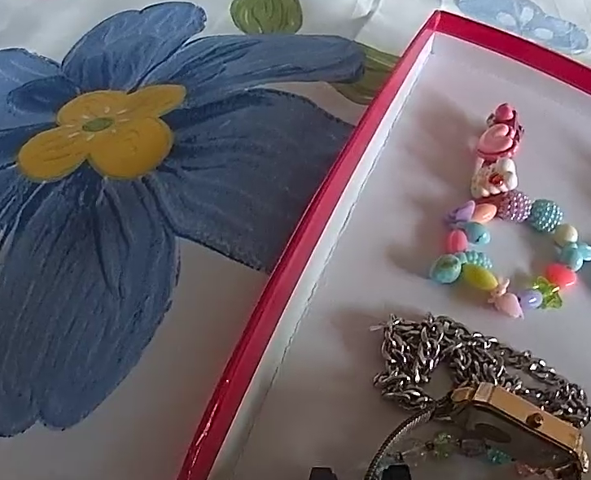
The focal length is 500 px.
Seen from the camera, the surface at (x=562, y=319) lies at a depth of 16 centimeters.
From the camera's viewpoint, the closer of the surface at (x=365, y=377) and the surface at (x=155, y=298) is the surface at (x=365, y=377).
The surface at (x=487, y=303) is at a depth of 16 centimeters.
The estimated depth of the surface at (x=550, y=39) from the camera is 34 centimeters.
